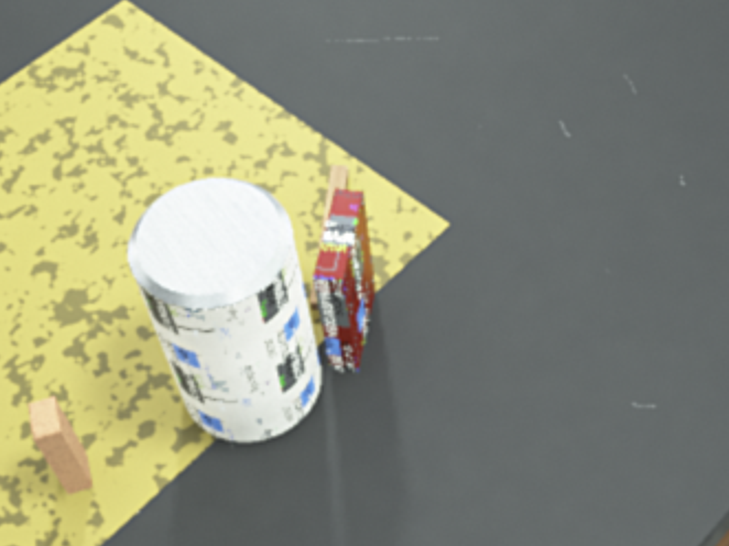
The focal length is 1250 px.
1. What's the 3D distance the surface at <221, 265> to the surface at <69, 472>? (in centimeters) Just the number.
13.6
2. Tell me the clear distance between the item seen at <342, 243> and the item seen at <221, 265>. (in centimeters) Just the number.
0.5
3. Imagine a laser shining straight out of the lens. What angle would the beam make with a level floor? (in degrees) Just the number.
55
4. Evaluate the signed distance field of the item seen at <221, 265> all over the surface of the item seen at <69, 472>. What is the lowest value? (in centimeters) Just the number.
5.0
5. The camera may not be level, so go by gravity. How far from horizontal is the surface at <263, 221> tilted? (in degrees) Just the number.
0
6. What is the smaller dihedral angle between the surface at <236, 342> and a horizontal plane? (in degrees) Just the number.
90
